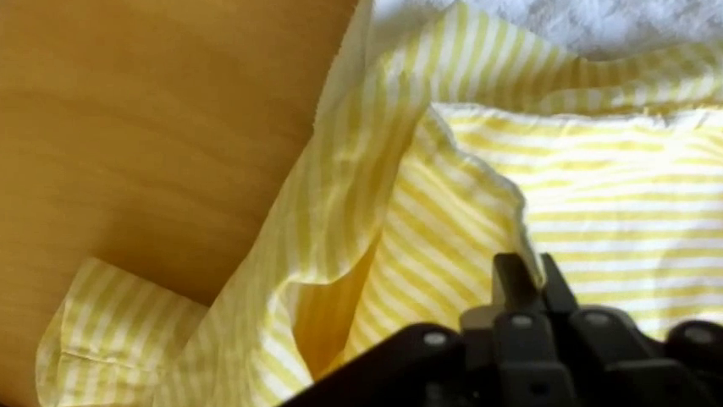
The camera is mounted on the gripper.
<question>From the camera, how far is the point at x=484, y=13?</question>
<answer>Looks like 220 mm.</answer>
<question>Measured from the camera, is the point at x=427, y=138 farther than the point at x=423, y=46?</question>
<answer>no</answer>
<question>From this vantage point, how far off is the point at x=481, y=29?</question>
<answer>Roughly 218 mm.</answer>
